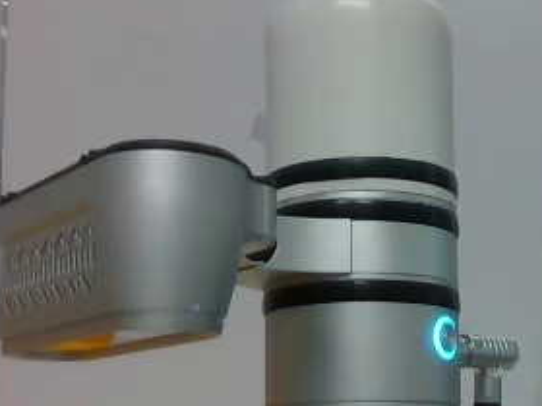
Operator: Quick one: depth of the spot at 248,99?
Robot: 83.5 centimeters from the camera.
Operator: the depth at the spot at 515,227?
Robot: Around 80.2 centimeters.
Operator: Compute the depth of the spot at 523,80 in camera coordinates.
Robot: Its depth is about 79.7 centimeters.
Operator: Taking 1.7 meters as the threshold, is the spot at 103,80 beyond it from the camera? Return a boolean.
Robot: False
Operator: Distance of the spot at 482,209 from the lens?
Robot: Roughly 80.6 centimeters.
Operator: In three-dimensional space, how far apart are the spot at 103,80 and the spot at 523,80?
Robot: Somewhere around 29.3 centimeters.
